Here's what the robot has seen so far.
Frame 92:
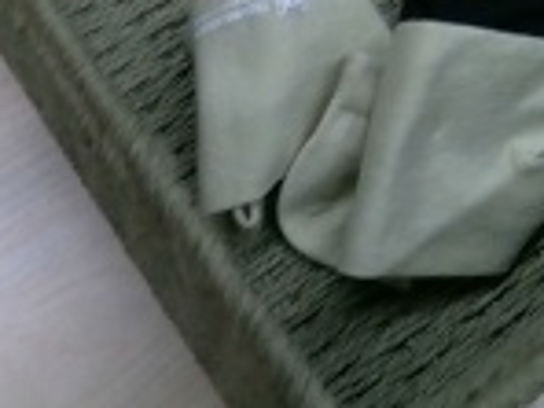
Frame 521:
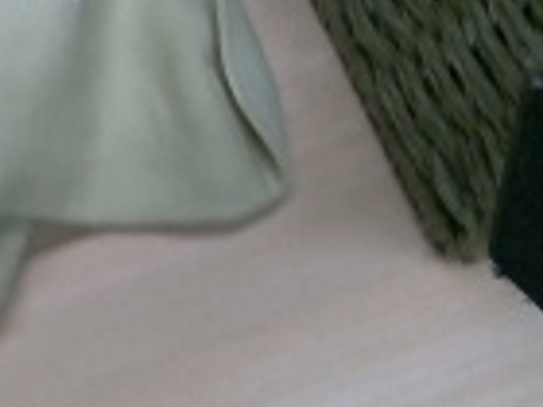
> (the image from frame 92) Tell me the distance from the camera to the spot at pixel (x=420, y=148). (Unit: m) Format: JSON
{"estimate_m": 0.252}
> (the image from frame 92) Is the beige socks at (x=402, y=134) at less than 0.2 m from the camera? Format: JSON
{"estimate": false}
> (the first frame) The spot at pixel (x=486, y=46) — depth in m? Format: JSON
{"estimate_m": 0.246}
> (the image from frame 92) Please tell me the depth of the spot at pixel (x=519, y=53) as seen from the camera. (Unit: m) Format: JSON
{"estimate_m": 0.253}
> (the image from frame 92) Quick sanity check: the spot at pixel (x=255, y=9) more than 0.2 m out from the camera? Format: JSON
{"estimate": true}
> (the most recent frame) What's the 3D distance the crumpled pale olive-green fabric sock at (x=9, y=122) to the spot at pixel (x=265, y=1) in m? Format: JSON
{"estimate_m": 0.079}
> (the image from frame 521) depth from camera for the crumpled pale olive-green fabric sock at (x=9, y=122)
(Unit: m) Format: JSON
{"estimate_m": 0.209}
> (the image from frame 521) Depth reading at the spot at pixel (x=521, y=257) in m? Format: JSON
{"estimate_m": 0.101}
